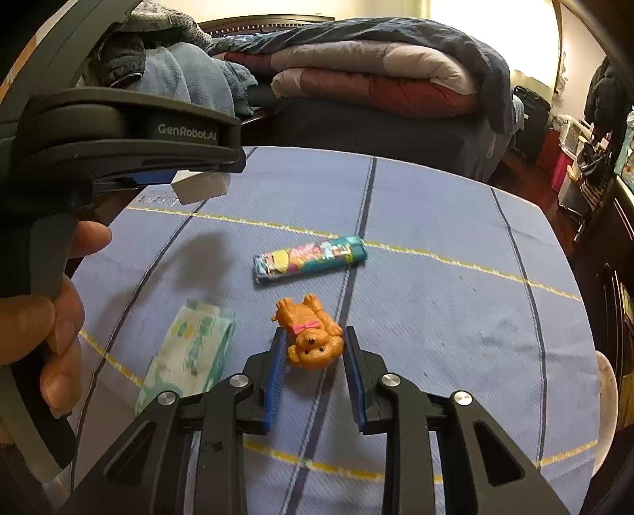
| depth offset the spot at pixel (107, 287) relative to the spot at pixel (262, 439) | 2.5 inches |
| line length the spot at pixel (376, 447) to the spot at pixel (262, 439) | 2.4 inches |
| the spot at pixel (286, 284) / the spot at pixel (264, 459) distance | 4.5 inches |
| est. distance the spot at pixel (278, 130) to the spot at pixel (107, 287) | 26.9 inches |
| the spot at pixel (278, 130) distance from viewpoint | 26.3 inches |
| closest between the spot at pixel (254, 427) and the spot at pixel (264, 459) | the spot at pixel (254, 427) |
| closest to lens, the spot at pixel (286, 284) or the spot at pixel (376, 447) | the spot at pixel (376, 447) |
